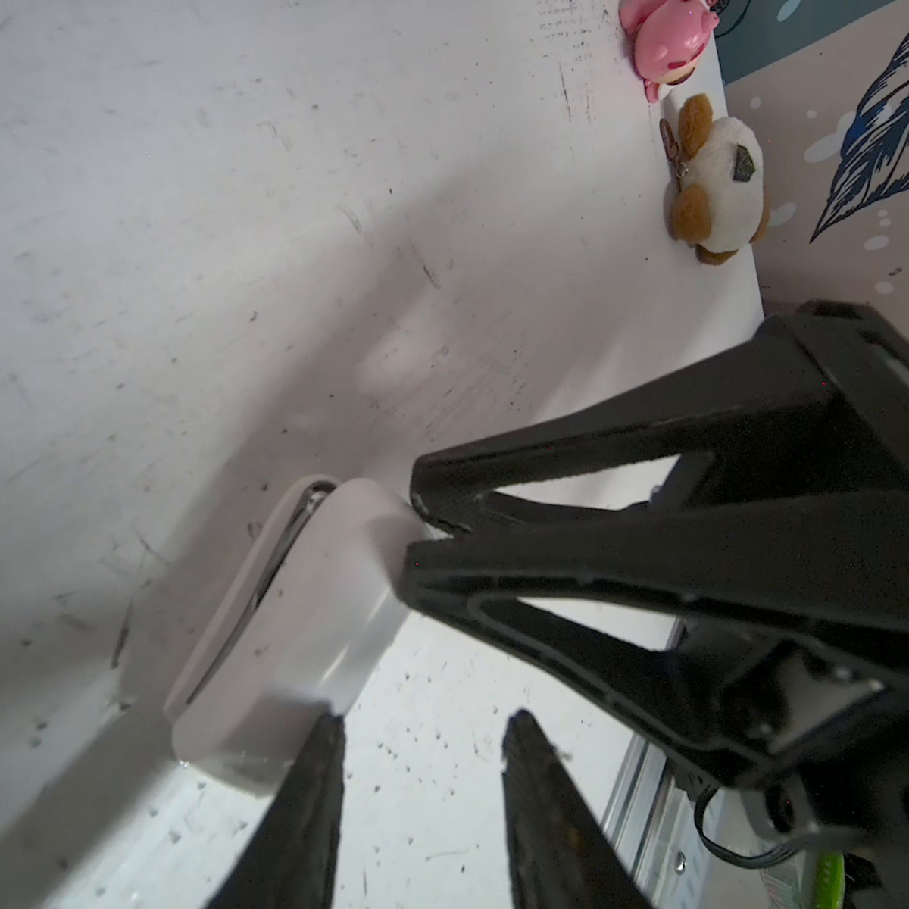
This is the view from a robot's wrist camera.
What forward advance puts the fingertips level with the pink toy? Looks like 25.0 centimeters.
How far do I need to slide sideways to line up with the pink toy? That's 13.1 centimeters right.
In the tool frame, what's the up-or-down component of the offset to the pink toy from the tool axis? Move 14.2 centimeters up.
